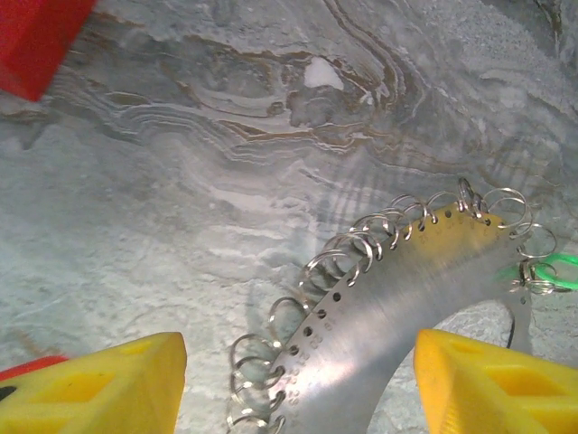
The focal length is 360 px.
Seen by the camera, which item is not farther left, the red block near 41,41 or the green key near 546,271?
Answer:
the green key
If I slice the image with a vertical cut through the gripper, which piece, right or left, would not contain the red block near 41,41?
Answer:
right
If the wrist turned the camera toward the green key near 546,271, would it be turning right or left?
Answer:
right
